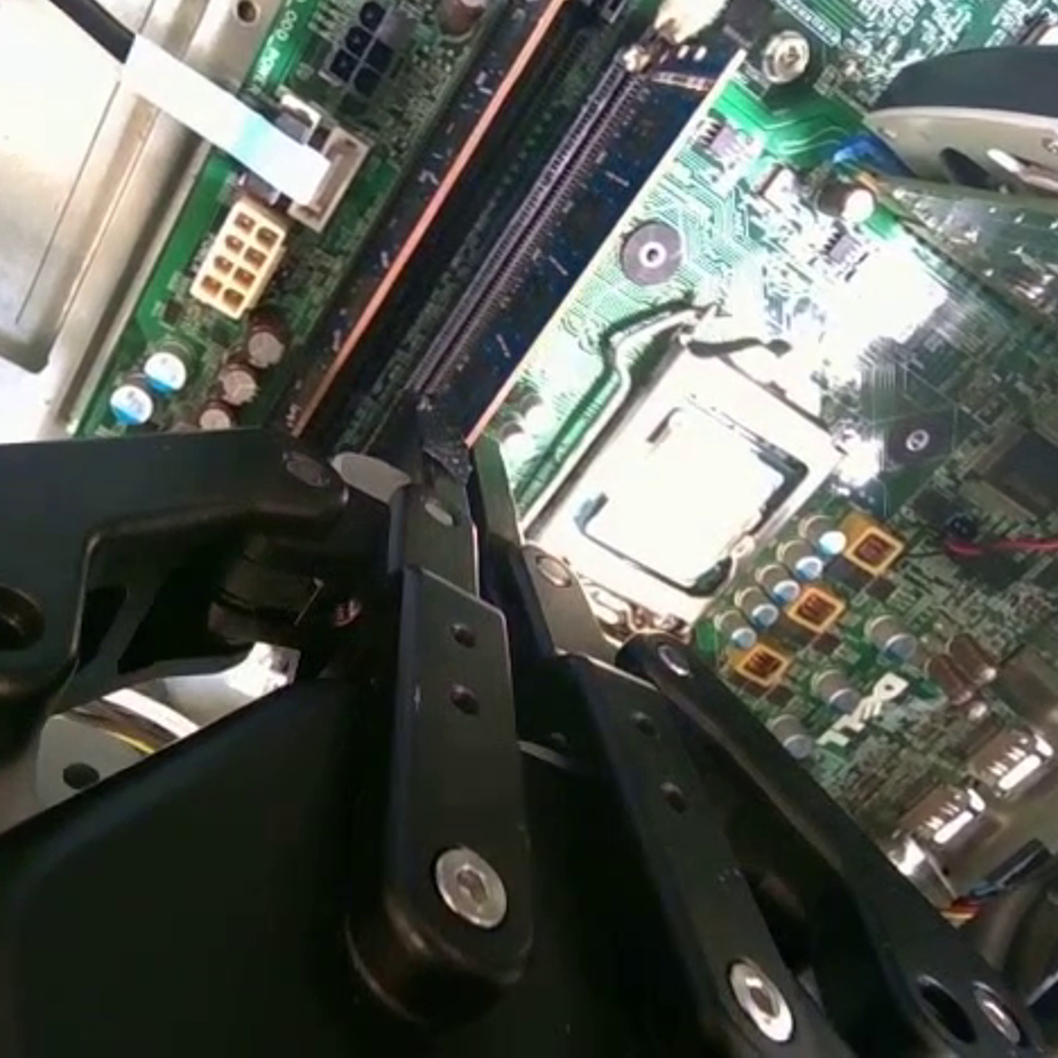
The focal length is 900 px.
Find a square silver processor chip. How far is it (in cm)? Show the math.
Pixel: (706, 460)
Edge pixels: (610, 591), (764, 387)
Size in pixels = sqrt((764 - 610)**2 + (591 - 387)**2) = 256 px
Actual size ~ 5.5 cm
Depth = focal length * actual size / size in pixels = 900 * 5.5 / 256 = 19.3 cm
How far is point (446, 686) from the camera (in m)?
0.085
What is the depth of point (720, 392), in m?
0.183
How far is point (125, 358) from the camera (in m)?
0.176
